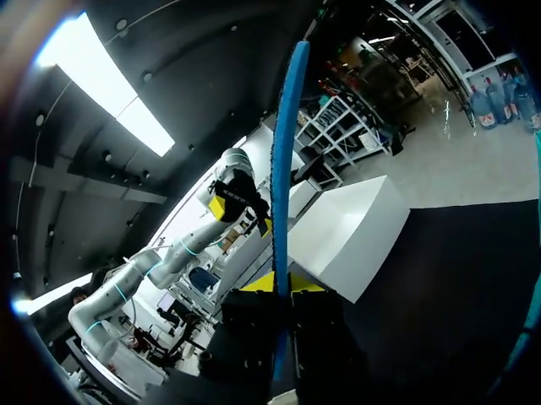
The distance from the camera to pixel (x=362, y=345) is 0.25 meters.
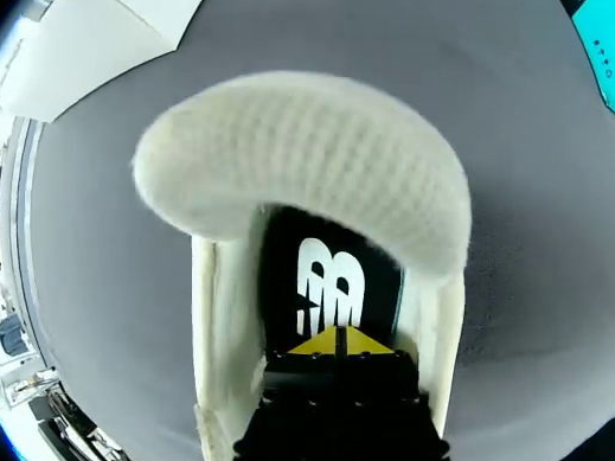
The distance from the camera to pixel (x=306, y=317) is 0.10 meters.
